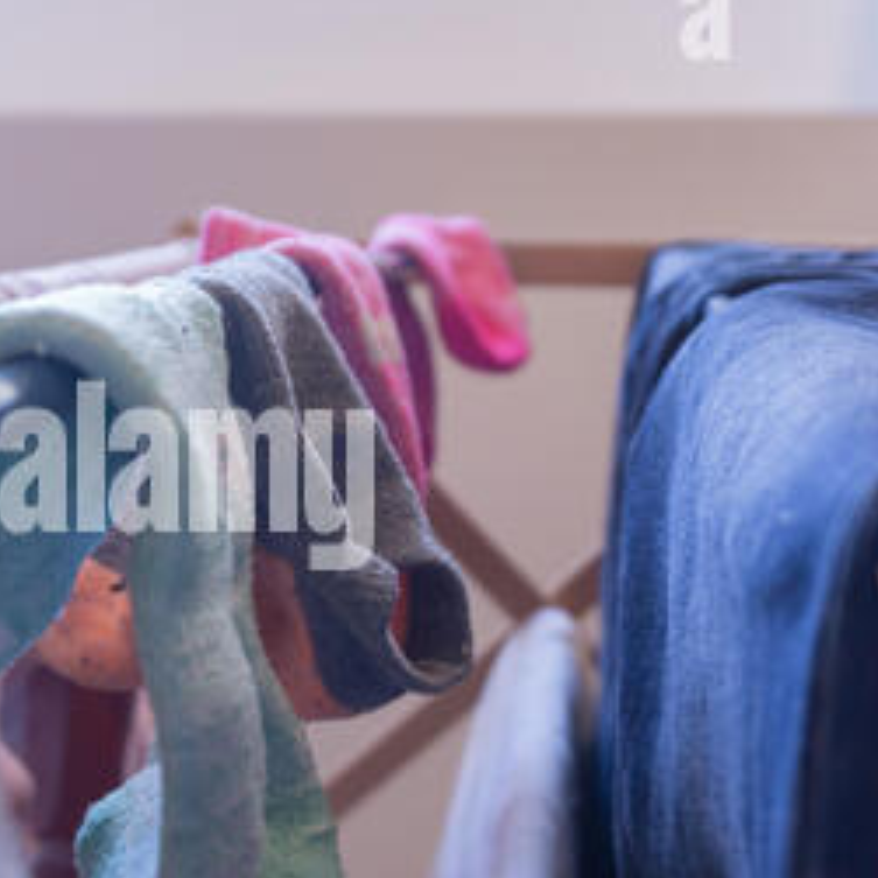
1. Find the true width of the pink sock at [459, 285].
Just about 6.0 cm.
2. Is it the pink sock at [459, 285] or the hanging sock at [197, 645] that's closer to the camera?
The nearer one is the hanging sock.
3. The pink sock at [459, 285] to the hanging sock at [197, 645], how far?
approx 60.2 cm
